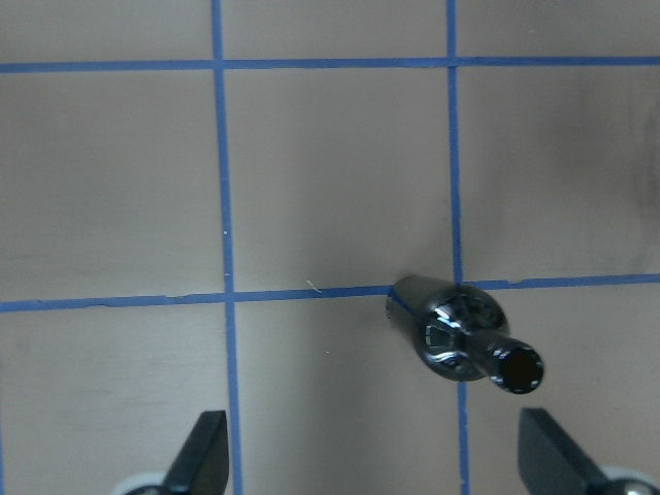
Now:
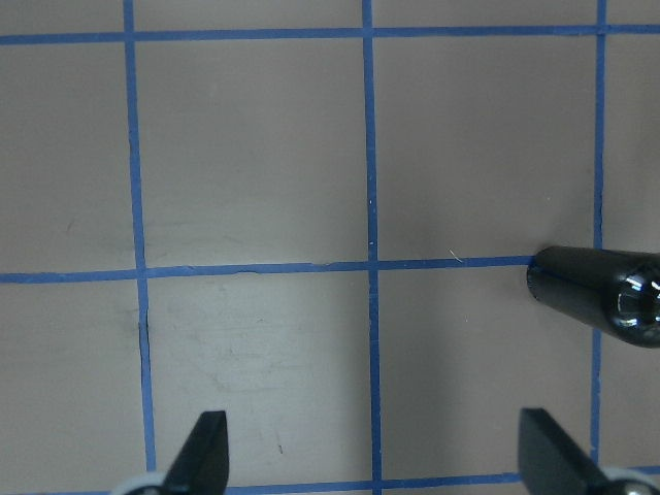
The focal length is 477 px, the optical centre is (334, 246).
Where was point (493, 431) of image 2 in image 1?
[357, 466]
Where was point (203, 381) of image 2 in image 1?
[53, 420]
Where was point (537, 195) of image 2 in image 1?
[395, 224]
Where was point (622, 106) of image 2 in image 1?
[476, 136]
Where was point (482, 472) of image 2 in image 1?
out of view
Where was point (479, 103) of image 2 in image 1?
[332, 134]
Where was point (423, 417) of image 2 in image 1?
[284, 452]
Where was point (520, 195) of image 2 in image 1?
[377, 224]
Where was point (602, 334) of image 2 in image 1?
hidden
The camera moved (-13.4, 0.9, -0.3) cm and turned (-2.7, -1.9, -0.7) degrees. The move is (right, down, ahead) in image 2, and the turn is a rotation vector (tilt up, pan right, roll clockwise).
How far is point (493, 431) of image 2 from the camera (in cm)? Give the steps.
In image 1: (357, 466)
Lens distortion: small
Without the rotation = (357, 466) rotated by (2.7, 1.9, 0.7) degrees = (370, 440)
Parallax in x = 370 - 493 = -123 px
Pixels from centre = 370 - 334 = 36 px
Depth = (focal length * move right - pixels from centre * move ahead) / parallax = (477 * (-13.4) - 36 * (-0.3)) / (-123) = (-6391.8 - (-10.8)) / (-123) = -6381 / (-123) = 51.9 cm
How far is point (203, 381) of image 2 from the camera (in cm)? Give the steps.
In image 1: (53, 420)
Lens distortion: small
Without the rotation = (53, 420) rotated by (2.7, 1.9, 0.7) degrees = (76, 389)
Parallax in x = 76 - 203 = -127 px
Pixels from centre = 76 - 334 = -258 px
Depth = (focal length * move right - pixels from centre * move ahead) / parallax = (477 * (-13.4) - (-258) * (-0.3)) / (-127) = (-6391.8 - 77.4) / (-127) = -6469.2 / (-127) = 50.9 cm
